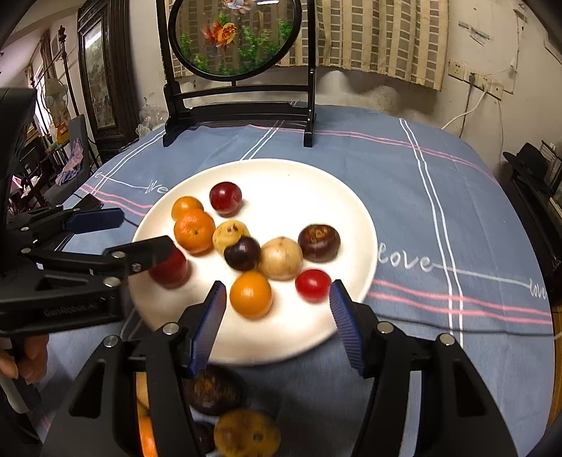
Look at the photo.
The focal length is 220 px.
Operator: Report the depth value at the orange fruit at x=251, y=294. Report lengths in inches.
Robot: I'd estimate 6.4 inches.
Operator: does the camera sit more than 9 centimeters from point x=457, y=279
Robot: yep
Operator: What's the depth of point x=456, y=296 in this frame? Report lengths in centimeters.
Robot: About 16.9 centimeters from the camera.
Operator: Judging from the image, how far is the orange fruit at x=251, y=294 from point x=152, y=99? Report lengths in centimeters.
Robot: Best guess: 166.0 centimeters.
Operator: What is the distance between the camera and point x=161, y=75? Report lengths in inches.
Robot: Roughly 41.1 inches.
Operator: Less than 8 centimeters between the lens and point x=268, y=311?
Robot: nope
